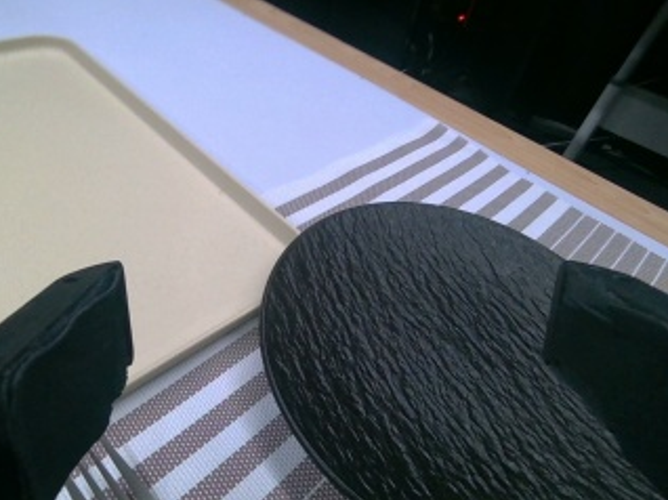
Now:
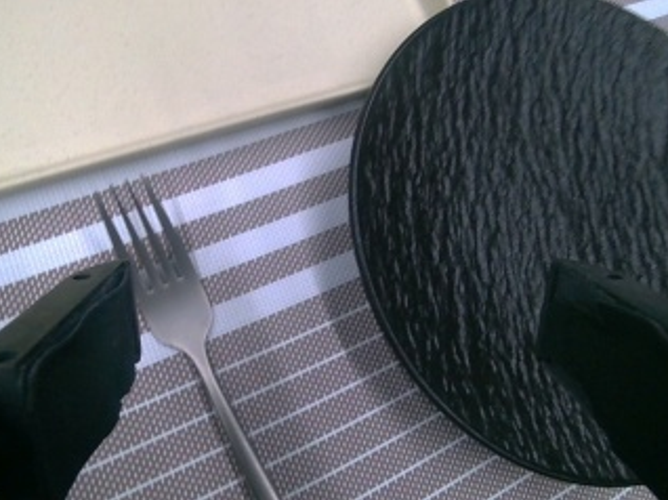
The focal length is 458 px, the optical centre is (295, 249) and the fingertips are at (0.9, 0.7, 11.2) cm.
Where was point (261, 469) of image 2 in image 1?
out of view
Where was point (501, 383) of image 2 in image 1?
out of view
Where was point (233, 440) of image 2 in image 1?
out of view
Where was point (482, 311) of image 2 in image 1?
[421, 443]
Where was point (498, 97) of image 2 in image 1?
[360, 280]
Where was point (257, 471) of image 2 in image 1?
out of view
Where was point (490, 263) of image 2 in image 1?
[410, 401]
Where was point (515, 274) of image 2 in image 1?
[434, 402]
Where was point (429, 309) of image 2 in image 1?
[374, 456]
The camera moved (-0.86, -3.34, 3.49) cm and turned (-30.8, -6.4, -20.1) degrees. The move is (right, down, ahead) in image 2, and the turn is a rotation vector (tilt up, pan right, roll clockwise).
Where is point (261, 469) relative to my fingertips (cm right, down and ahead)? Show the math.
In image 1: out of view, so can't triangulate
Depth ≈ 16.4 cm
Right of the camera = (x - centre x) · depth / focal length = (261 - 295) · 16.4 / 458 = -1.2 cm
Down from the camera = (y - centre y) · depth / focal length = (469 - 249) · 16.4 / 458 = 7.9 cm
Offset = (right, down, depth) - fingertips = (-1.2, 7.9, 16.4) - (0.9, 0.7, 11.2) = (-2.1, 7.2, 5.2) cm
If I closed now, would that point be between the fingertips? no
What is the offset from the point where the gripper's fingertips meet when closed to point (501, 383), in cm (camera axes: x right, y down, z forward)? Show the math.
In image 1: out of view, so can't triangulate
Depth ≈ 17.4 cm
Right of the camera = (x - centre x) · depth / focal length = (501 - 295) · 17.4 / 458 = 7.8 cm
Down from the camera = (y - centre y) · depth / focal length = (383 - 249) · 17.4 / 458 = 5.1 cm
Offset = (right, down, depth) - fingertips = (7.8, 5.1, 17.4) - (0.9, 0.7, 11.2) = (6.9, 4.4, 6.2) cm
If I closed now, would that point be between the fingertips? no
